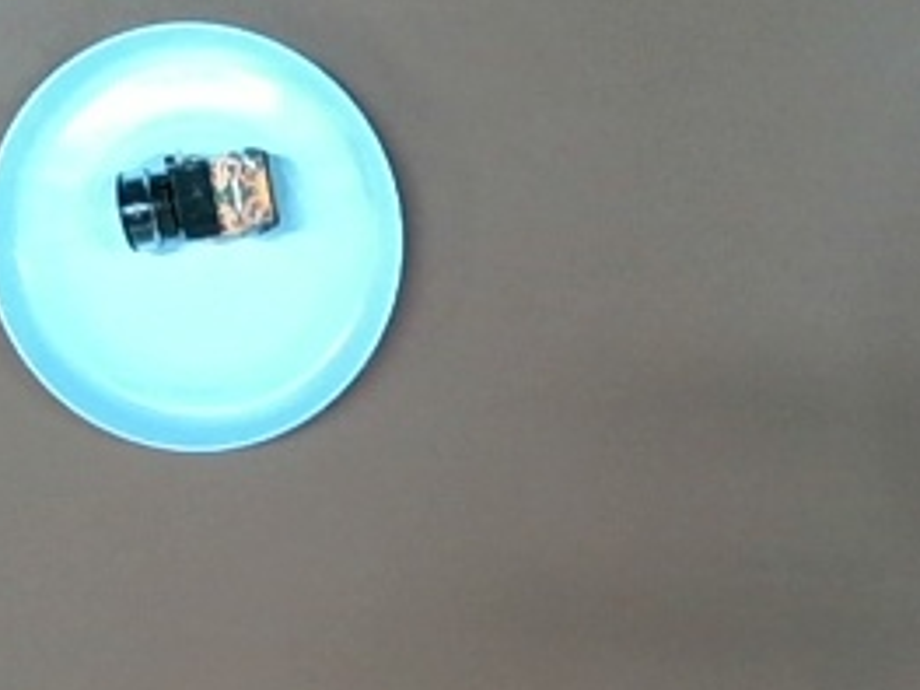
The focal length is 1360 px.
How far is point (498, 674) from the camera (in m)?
0.654
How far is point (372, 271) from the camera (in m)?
0.604
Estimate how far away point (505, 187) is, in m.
0.604
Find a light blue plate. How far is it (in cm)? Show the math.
Location: (201, 345)
Endpoints: (192, 26), (192, 450)
Size in pixels = 450 − 26 = 424 px
Physical size ≈ 18.6 cm
Distance from the camera = focal length × physical size ÷ size in pixels = 1360 × 18.6 ÷ 424 = 59.7 cm
